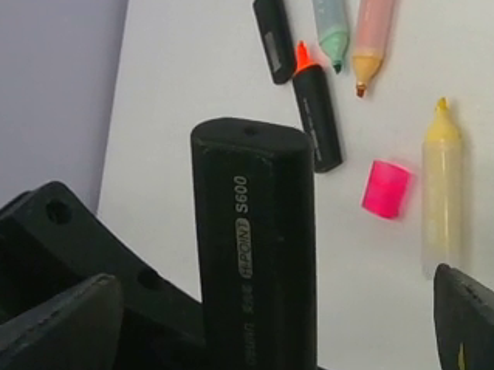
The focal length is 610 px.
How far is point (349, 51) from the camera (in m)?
0.41
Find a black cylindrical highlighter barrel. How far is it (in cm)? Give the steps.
Pixel: (313, 93)
Opposite edges: (307, 67), (328, 169)
Size in the image = √((328 − 307)² + (169 − 67)²) = 104 px
Physical size ≈ 7.5 cm
Distance = focal length × physical size ÷ size in the image = 610 × 7.5 ÷ 104 = 44.0 cm
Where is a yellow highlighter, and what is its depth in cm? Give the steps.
Pixel: (443, 138)
Opposite edges: (421, 188), (462, 188)
Size in the image = 462 − 421 = 41 px
Physical size ≈ 2.3 cm
Distance = focal length × physical size ÷ size in the image = 610 × 2.3 ÷ 41 = 34.2 cm
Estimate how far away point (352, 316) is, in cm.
39.9
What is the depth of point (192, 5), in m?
0.59
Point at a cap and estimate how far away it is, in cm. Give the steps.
Pixel: (389, 181)
Opposite edges: (378, 216), (394, 164)
Size in the image = √((394 − 378)² + (216 − 164)²) = 54 px
Physical size ≈ 3.3 cm
Distance = focal length × physical size ÷ size in the image = 610 × 3.3 ÷ 54 = 37.3 cm
